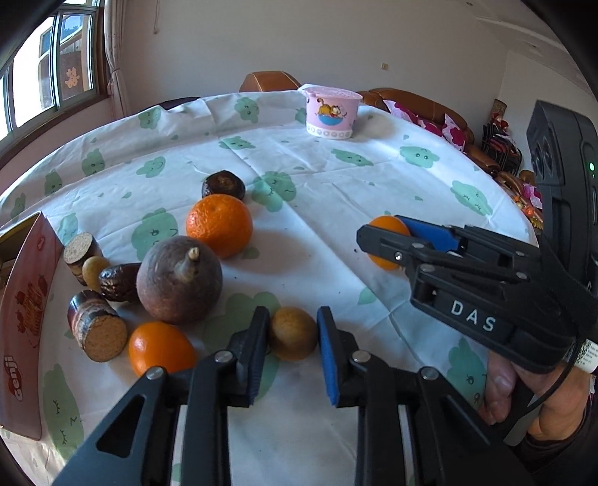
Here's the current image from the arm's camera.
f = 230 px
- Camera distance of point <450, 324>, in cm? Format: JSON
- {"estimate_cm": 7.1}
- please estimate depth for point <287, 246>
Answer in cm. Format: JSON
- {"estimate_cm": 16.9}
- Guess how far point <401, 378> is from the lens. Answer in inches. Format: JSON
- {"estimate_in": 2.7}
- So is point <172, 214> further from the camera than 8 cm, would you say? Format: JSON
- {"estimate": true}
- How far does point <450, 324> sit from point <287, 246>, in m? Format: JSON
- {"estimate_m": 0.122}
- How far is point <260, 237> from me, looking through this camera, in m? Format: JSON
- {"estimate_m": 0.173}
